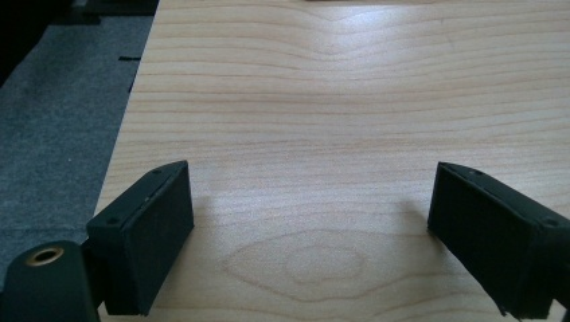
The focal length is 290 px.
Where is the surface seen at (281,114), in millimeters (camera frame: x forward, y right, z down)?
(122, -1, -19)

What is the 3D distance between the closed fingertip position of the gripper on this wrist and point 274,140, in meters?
0.021

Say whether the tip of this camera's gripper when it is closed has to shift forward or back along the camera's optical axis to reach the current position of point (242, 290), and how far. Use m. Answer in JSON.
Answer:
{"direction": "back", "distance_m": 0.022}

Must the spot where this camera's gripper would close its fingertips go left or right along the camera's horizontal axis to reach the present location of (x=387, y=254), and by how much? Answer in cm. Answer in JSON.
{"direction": "right", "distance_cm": 2.4}

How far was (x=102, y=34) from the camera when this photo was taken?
111.7cm

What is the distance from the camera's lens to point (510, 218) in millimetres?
63

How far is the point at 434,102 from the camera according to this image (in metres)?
0.125

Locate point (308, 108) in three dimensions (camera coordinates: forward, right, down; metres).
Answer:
(0.124, 0.010, -0.023)

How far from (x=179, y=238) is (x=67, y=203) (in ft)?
3.032

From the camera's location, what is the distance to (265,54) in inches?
5.44

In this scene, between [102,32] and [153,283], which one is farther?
[102,32]

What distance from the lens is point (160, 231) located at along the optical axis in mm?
71

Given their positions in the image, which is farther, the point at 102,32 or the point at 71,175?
the point at 102,32

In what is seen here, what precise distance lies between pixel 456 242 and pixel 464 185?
0.016 metres

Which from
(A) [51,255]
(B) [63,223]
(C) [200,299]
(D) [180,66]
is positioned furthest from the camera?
(B) [63,223]

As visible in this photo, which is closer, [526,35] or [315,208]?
[315,208]

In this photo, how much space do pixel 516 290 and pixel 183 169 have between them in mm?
86

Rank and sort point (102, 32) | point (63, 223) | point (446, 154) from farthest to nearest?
point (102, 32)
point (63, 223)
point (446, 154)

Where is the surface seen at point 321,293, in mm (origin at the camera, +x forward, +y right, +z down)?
(90, 11, 41)

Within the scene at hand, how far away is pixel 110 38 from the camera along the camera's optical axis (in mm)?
1107

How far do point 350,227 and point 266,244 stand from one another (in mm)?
29

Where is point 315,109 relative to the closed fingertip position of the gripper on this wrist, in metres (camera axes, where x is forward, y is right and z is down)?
(0.010, 0.003, -0.029)

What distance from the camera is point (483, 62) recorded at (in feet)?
0.445

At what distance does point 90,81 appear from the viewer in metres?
1.006

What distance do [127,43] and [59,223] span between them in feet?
2.263

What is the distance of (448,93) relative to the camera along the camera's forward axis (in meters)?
0.127
